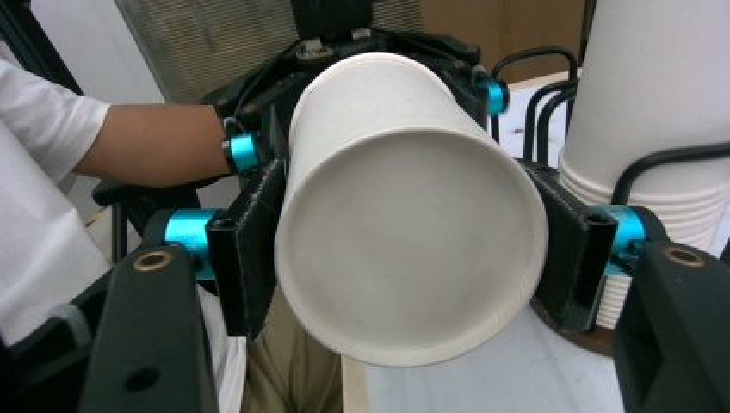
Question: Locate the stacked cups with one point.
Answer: (641, 97)

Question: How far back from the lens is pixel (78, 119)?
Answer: 34.7 centimetres.

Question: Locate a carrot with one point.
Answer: I can't find the carrot in this picture.

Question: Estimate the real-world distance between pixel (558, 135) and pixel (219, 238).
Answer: 46.0 centimetres.

